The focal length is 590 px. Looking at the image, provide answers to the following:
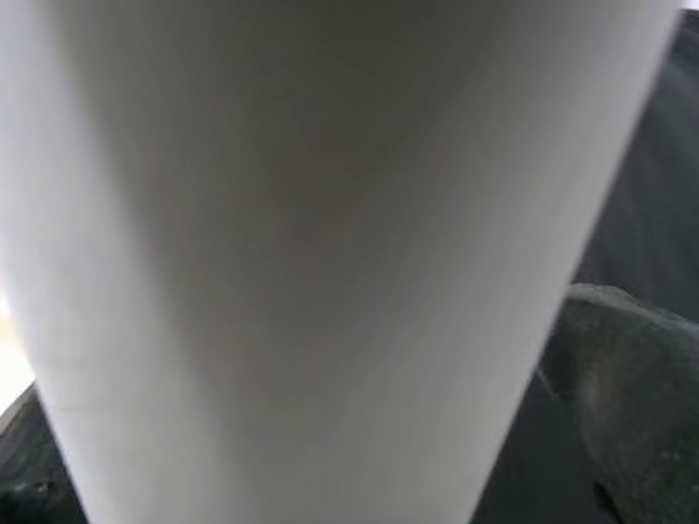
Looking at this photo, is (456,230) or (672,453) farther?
(672,453)

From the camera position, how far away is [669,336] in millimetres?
67

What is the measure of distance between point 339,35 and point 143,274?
0.023 metres

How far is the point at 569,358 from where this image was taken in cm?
8.1

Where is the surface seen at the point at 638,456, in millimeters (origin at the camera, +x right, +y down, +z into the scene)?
(34, 23, 71)

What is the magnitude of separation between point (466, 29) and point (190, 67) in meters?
0.017

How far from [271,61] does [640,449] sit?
0.206ft

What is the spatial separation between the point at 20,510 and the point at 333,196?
0.157ft

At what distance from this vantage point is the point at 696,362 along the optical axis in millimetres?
63

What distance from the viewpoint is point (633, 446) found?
0.072 m

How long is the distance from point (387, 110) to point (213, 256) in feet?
0.052

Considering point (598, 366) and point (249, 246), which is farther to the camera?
point (598, 366)

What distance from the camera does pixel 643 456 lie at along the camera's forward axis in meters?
0.070

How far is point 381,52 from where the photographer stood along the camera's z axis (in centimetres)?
3.4

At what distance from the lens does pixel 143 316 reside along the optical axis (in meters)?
0.045

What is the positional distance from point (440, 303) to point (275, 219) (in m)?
0.014

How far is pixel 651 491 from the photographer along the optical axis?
0.070 metres

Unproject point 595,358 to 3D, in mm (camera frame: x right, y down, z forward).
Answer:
(31, 12, 76)

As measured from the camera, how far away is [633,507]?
0.074 meters

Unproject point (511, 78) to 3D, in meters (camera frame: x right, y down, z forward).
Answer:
(0.010, -0.012, 0.037)

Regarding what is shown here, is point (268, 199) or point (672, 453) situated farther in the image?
point (672, 453)
